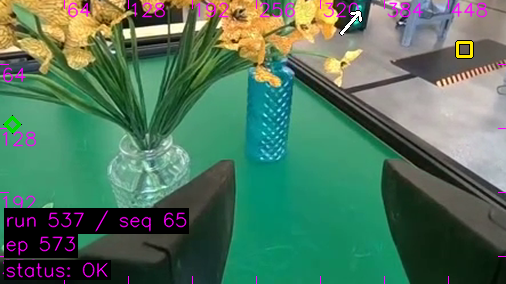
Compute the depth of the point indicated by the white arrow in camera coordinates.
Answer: Estimated at 364.0 centimeters.
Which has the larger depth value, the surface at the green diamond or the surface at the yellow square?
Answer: Probably the surface at the yellow square.
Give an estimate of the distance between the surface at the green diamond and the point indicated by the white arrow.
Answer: The distance is about 365.6 centimeters.
